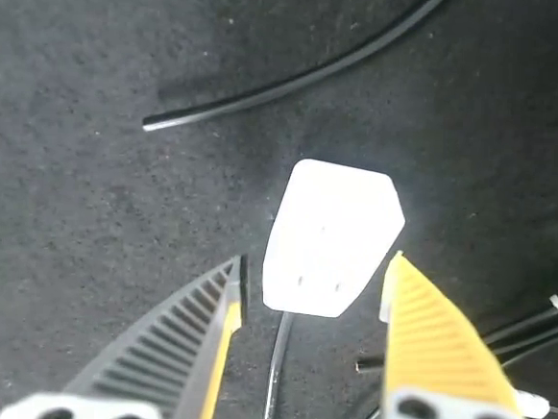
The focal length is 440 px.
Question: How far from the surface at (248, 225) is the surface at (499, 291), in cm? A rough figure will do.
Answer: About 10 centimeters apart.

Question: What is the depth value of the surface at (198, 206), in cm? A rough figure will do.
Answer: Its depth is about 13 centimeters.

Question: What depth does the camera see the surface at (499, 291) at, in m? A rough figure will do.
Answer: Estimated at 0.16 meters.

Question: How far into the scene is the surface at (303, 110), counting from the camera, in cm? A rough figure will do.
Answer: It's about 12 centimeters away.

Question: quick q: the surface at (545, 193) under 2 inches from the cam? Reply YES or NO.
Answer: NO

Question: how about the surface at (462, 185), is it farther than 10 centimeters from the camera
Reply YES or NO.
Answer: YES

